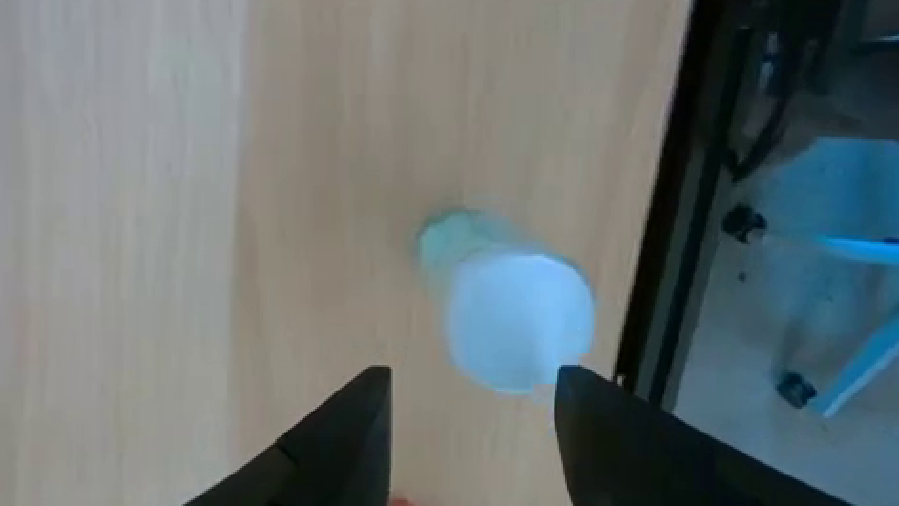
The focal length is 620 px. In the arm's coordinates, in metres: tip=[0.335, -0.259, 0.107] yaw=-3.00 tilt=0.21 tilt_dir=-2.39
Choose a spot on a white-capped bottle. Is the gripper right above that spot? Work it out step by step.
White-capped bottle: at (518, 316)
Spot straight below the gripper: (411, 305)
Error right in the image ≈ 0.009 m
Error up in the image ≈ 0.013 m
Image right, in the arm's axes = (cos(yaw), sin(yaw)) = (cos(-3.00), sin(-3.00)) = (-0.990, -0.141)
Image up, in the arm's axes = (-sin(yaw), cos(yaw)) = (0.141, -0.990)
Move = error right × image right + error up × image up = 0.009 × (-0.990, -0.141) + 0.013 × (0.141, -0.990) = (-0.007, -0.014) m
Target = tip + move = (0.335, -0.259) + (-0.007, -0.014) = (0.328, -0.273) m
Distance to move = √((-0.007)² + (-0.014)²) = 0.016 m
Lined up (within 0.02 m)? 0.016 < 0.02, so yes
